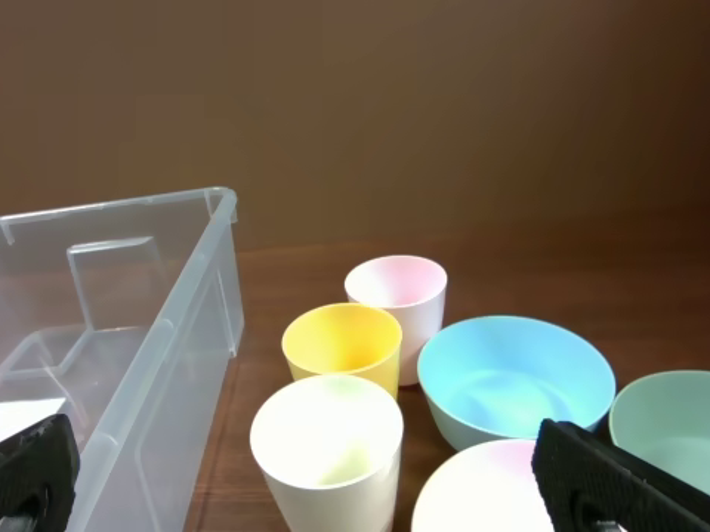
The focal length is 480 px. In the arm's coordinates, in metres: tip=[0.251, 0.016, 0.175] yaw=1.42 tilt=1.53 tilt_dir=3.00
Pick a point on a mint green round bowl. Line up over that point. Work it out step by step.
Mint green round bowl: pixel (701, 421)
Where the gripper would land: below the image
Offset right in the image ≈ 0.210 m
Offset up in the image ≈ 0.147 m
Image right, in the arm's axes = (cos(yaw), sin(yaw)) = (cos(1.42), sin(1.42)) = (0.150, 0.989)
Image up, in the arm's axes = (-sin(yaw), cos(yaw)) = (-0.989, 0.150)
Move = offset right × image right + offset up × image up = 0.210 × (0.150, 0.989) + 0.147 × (-0.989, 0.150) = (-0.114, 0.230) m
New position = tip + move = (0.251, 0.016) + (-0.114, 0.230) = (0.137, 0.246) m
Distance to move = √((-0.114)² + 0.230²) = 0.257 m
Lined up already (within 0.02 m)? 0.257 ≥ 0.02, so no
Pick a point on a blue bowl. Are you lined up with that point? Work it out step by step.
Blue bowl: pixel (511, 371)
Where the gripper would land: below the image
Offset right in the image ≈ 0.120 m
Offset up in the image ≈ 0.220 m
Image right, in the arm's axes = (cos(yaw), sin(yaw)) = (cos(1.42), sin(1.42)) = (0.150, 0.989)
Image up, in the arm's axes = (-sin(yaw), cos(yaw)) = (-0.989, 0.150)
Move = offset right × image right + offset up × image up = 0.120 × (0.150, 0.989) + 0.220 × (-0.989, 0.150) = (-0.200, 0.152) m
New position = tip + move = (0.251, 0.016) + (-0.200, 0.152) = (0.051, 0.168) m
Distance to move = √((-0.200)² + 0.152²) = 0.251 m
Lined up (within 0.02 m)? 0.251 ≥ 0.02, so no
